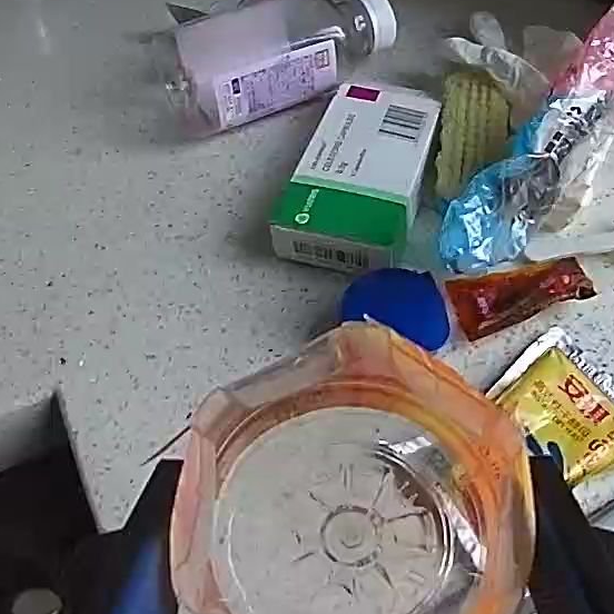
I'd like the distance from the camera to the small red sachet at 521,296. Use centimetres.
30.2 cm

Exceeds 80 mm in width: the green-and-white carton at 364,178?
no

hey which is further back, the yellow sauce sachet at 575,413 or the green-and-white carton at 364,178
the green-and-white carton

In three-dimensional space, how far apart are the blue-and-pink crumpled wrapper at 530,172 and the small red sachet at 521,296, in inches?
2.2 in

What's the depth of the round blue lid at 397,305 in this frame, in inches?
11.1 in

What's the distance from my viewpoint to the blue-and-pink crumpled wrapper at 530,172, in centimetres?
28.6 cm

